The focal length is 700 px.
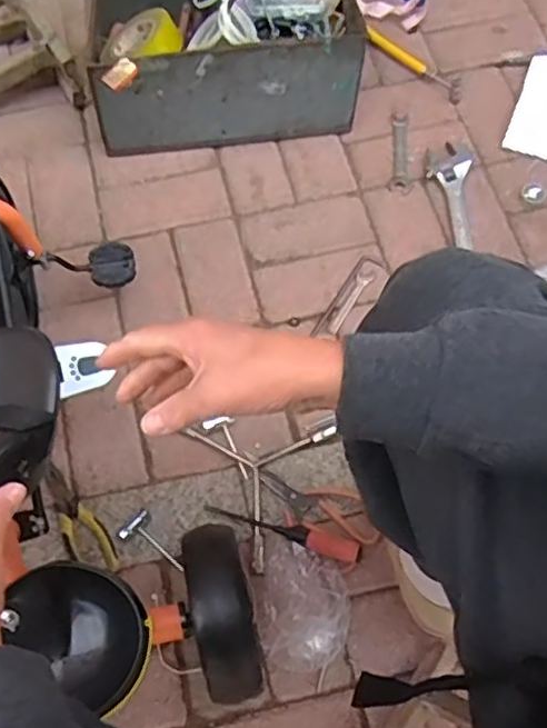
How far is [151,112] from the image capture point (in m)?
1.044

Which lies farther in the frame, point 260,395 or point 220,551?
point 220,551

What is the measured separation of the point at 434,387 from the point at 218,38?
2.647 ft

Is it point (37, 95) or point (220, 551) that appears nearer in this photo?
point (220, 551)

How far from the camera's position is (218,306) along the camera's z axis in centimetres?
103.1

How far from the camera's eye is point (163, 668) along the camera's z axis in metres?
0.781

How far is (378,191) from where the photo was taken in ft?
3.660

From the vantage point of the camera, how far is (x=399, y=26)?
4.044ft

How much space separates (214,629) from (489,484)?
0.338 m

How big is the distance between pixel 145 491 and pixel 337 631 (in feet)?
0.970

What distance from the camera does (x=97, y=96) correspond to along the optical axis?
101.2 centimetres

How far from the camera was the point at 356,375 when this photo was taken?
1.276ft

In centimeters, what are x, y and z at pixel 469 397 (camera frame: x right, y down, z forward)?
(10.6, 1.9, 38.8)

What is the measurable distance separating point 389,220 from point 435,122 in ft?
0.641

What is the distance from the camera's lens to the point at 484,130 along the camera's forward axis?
46.03 inches

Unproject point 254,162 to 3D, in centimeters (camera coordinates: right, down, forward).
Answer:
(-3.3, -31.0, 112.9)

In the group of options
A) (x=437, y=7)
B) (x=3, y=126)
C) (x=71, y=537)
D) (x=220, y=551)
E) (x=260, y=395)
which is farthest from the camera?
(x=437, y=7)

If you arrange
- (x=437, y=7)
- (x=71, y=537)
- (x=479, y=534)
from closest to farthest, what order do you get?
(x=479, y=534) < (x=71, y=537) < (x=437, y=7)

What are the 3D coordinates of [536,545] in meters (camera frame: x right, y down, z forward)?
(0.163, 0.114, 0.441)

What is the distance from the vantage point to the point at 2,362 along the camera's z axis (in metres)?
0.633

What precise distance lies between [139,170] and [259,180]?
0.608ft

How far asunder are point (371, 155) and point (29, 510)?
760mm
